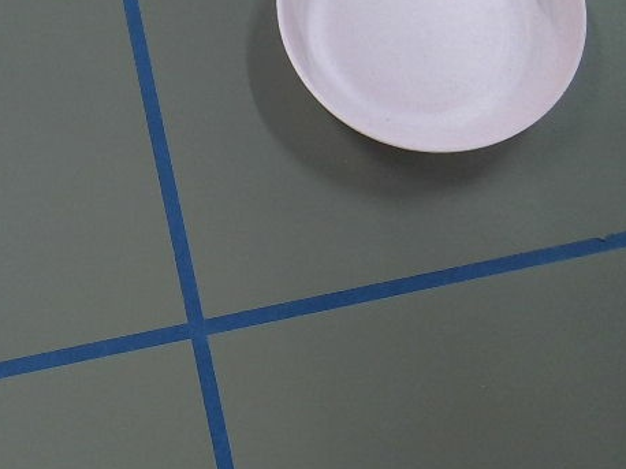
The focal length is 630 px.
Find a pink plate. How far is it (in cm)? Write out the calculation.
Location: (438, 55)
Edge pixels: (289, 55), (581, 55)
Apparent span = 581 − 289 = 292 px
Physical span ≈ 18.7 cm
Depth = focal length × physical span ÷ apparent span = 630 × 18.7 ÷ 292 = 40.3 cm
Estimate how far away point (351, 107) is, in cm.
41.1
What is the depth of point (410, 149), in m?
0.390
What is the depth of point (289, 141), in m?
0.419
